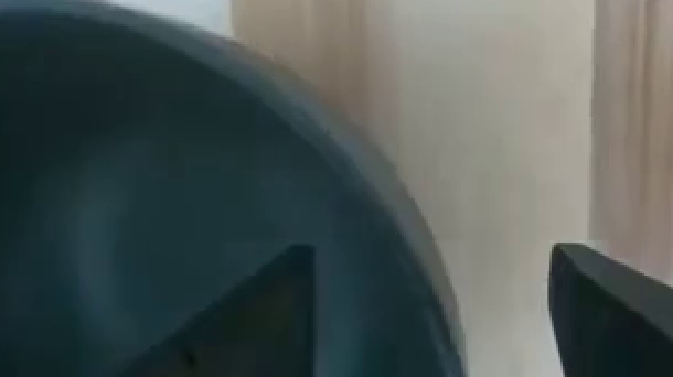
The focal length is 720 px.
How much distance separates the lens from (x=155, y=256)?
0.187m

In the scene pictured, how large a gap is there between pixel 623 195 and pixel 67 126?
12.9cm

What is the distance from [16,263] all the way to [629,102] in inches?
5.91

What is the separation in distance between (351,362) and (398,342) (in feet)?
0.054

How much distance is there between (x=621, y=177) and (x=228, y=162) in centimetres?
9.3

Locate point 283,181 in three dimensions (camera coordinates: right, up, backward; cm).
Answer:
(-1.3, 0.2, -17.6)

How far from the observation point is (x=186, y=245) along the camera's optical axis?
7.31 inches

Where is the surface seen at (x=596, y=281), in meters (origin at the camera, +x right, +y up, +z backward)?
(0.033, -0.012, -0.090)

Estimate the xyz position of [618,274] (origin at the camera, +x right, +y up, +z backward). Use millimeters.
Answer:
(37, -11, -93)

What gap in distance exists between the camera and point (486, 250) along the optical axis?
0.181 m

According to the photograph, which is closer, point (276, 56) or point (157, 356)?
point (157, 356)

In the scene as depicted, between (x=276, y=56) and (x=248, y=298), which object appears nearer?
(x=248, y=298)

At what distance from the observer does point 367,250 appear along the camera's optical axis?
172 millimetres

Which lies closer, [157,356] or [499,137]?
[157,356]

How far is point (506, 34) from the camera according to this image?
6.49 inches

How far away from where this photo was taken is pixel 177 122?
0.553ft

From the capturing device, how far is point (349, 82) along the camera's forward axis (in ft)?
0.590

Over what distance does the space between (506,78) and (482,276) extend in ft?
0.167

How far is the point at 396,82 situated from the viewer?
17.6cm

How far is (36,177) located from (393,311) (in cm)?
8.8

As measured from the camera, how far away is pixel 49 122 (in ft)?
0.520
